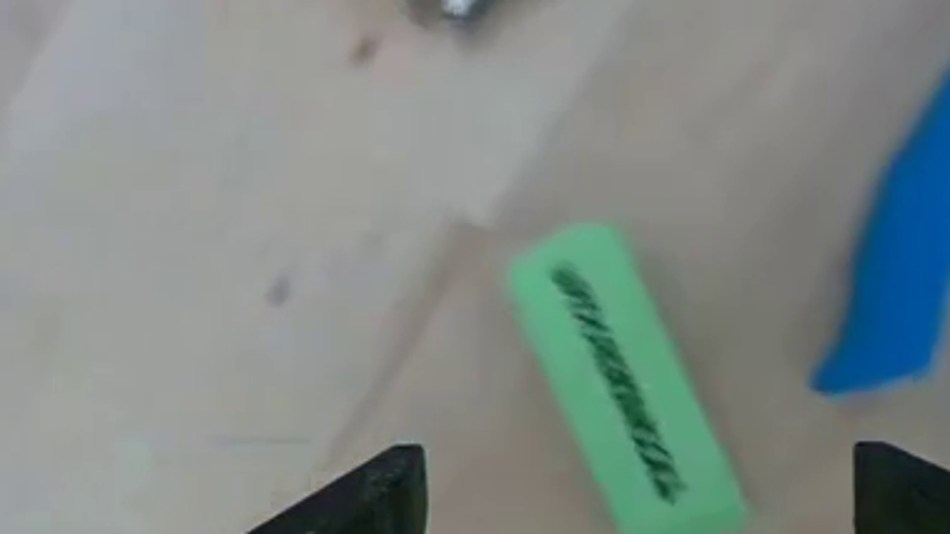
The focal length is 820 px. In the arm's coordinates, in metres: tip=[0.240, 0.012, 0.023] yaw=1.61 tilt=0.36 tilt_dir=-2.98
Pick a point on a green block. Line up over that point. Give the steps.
Green block: at (612, 392)
Where the gripper would land: (626, 443)
Gap right in the picture ≈ -0.003 m
Gap up in the picture ≈ 0.009 m
Picture right, in the arm's axes = (cos(yaw), sin(yaw)) = (cos(1.61), sin(1.61)) = (-0.039, 0.999)
Picture up, in the arm's axes = (-sin(yaw), cos(yaw)) = (-0.999, -0.039)
Move = gap right × picture right + gap up × picture up = -0.003 × (-0.039, 0.999) + 0.009 × (-0.999, -0.039) = (-0.009, -0.003) m
New position = tip + move = (0.240, 0.012) + (-0.009, -0.003) = (0.231, 0.009) m
Distance to move = √((-0.009)² + (-0.003)²) = 0.009 m
Already lined up (within 0.02 m)? 0.009 < 0.02, so yes
